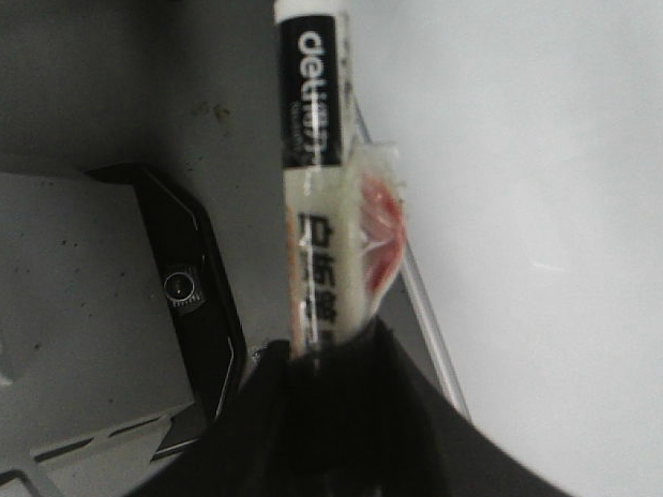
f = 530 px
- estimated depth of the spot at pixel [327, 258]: 10.7 cm
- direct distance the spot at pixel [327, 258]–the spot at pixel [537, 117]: 26.3 cm
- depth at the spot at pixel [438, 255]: 40.1 cm
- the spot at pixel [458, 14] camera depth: 34.8 cm
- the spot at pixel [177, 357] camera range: 85.7 cm
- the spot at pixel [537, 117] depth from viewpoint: 32.2 cm
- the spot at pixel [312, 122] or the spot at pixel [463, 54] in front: The spot at pixel [312, 122]
